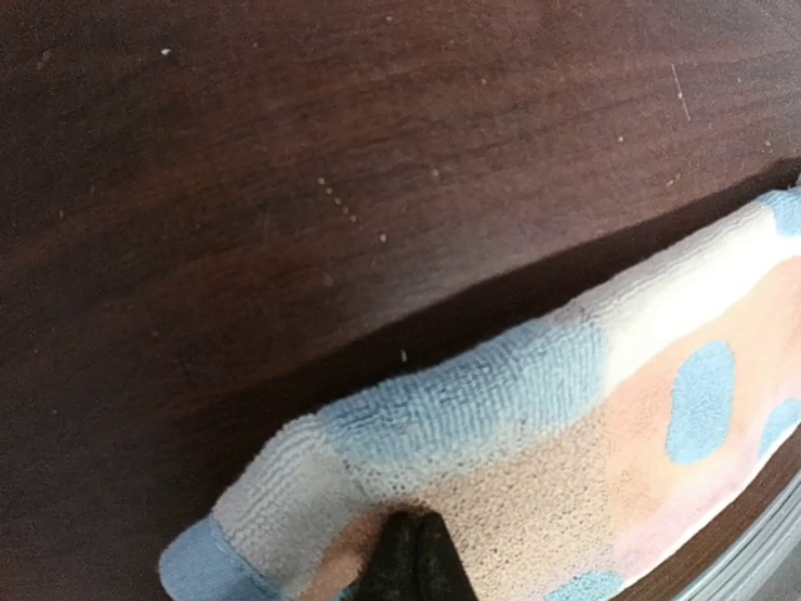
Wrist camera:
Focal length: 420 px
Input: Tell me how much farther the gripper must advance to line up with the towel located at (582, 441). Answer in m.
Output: 0.014 metres
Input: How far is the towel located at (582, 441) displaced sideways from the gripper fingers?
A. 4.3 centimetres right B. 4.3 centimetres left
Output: A.
